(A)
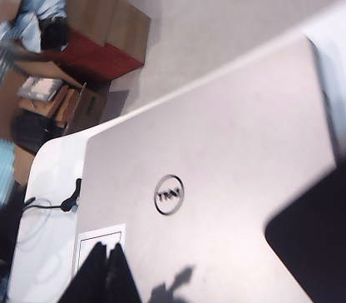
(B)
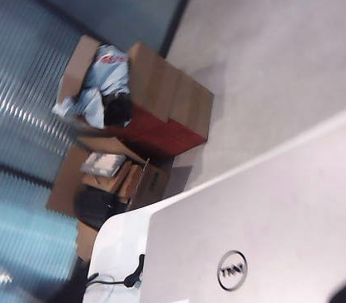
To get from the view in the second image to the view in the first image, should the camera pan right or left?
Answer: right
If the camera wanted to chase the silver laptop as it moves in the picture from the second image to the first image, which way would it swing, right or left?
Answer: left
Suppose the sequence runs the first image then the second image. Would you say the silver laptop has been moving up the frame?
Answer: no
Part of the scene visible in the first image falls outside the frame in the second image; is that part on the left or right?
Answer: right
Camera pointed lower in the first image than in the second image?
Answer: yes
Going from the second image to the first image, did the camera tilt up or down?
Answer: down
